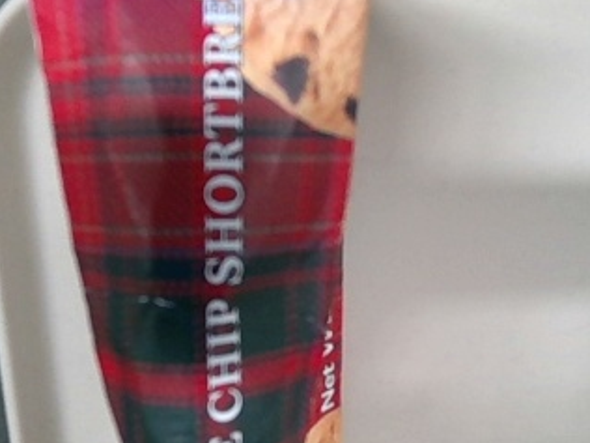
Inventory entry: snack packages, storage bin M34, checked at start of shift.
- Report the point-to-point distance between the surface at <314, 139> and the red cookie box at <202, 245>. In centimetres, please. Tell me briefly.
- Approximately 1.7 cm.
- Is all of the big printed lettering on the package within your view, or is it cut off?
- It is cut off at the edges of the view.
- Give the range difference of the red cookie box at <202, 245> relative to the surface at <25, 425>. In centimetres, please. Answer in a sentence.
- My estimate is -10.5 cm.
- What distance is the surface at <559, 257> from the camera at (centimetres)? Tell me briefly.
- 18.5 cm, roughly.
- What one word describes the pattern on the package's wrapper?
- Plaid
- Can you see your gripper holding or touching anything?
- No, no gripper fingers are visible, so nothing can be seen being held or touched.
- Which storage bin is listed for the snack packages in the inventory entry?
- Bin M34
